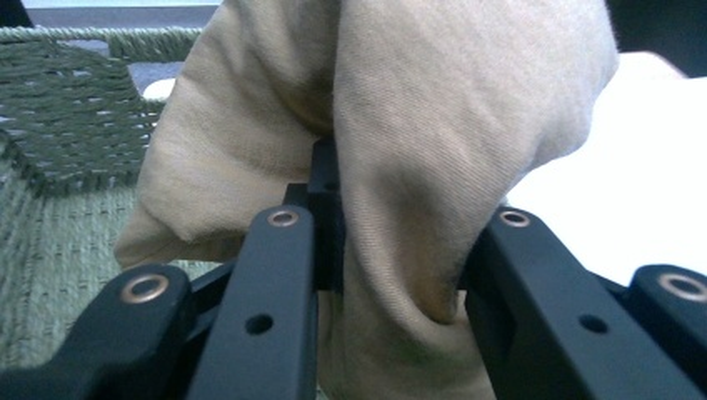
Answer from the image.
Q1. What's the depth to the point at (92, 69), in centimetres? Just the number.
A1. 20.8

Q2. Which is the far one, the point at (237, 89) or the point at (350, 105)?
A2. point at (237, 89)

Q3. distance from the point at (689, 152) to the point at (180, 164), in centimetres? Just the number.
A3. 55.6

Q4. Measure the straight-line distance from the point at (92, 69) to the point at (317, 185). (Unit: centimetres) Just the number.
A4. 19.8

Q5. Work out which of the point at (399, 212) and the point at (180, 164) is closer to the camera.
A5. point at (399, 212)

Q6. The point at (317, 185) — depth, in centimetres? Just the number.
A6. 9.1

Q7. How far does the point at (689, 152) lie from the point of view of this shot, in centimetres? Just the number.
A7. 42.8

